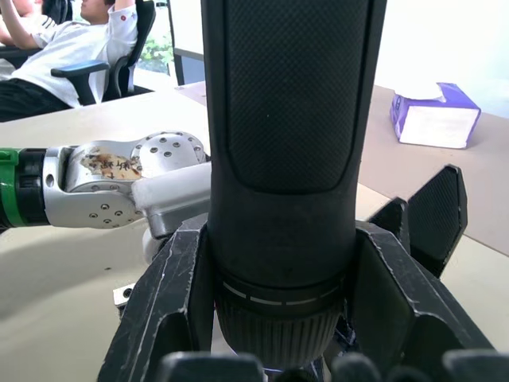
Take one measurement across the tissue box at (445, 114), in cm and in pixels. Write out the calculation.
Physical size ~ 12.1 cm
Endpoints: (390, 109), (477, 118)
Size in the image = sqrt((477 - 390)**2 + (118 - 109)**2) = 87 px
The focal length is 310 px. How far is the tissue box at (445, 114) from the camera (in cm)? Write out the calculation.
Distance from the camera = focal length * physical size / size in the image = 310 * 12.1 / 87 = 43.1 cm
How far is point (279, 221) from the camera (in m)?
0.067
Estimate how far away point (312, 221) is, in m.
0.067
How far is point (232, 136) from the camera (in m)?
0.062
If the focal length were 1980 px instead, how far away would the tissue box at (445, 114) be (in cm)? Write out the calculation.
Distance from the camera = focal length * physical size / size in the image = 1980 * 12.1 / 87 = 275.4 cm
